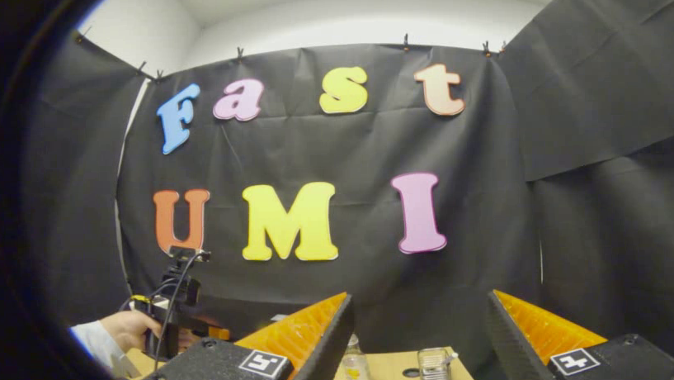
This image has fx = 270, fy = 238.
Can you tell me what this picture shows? Colourful letters spelling "Fast UMI" hang on a black backdrop, with two orange-and-black gripper fingers in front, clear glass items on a table and a hand holding a device at the left.
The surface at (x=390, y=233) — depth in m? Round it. 0.85 meters
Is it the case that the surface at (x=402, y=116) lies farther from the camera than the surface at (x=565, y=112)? yes
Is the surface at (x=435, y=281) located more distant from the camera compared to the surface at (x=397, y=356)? yes
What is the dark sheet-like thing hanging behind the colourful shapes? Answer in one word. Curtain
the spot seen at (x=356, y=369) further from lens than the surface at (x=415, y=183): no
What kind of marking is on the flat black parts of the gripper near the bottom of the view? Each one carries a square black-and-white marker.
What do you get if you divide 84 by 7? It's 12
